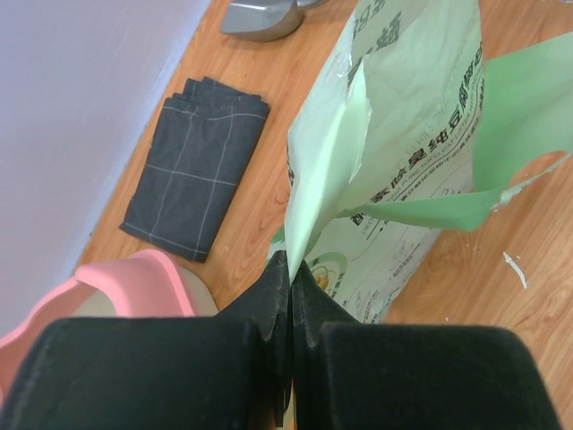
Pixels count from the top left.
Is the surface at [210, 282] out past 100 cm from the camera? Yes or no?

No.

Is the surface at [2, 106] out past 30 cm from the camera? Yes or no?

Yes.

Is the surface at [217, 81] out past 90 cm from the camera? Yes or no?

No.

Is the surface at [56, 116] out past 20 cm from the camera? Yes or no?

Yes.

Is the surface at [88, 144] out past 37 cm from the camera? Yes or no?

Yes.

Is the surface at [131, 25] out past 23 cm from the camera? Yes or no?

Yes.

